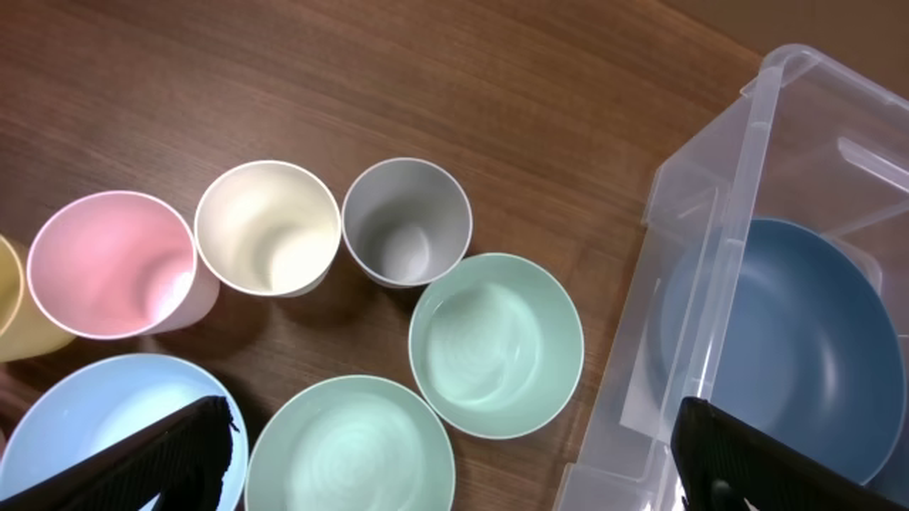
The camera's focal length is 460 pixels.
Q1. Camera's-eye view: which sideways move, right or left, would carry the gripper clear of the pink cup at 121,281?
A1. right

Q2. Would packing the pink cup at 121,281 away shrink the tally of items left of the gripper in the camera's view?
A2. yes

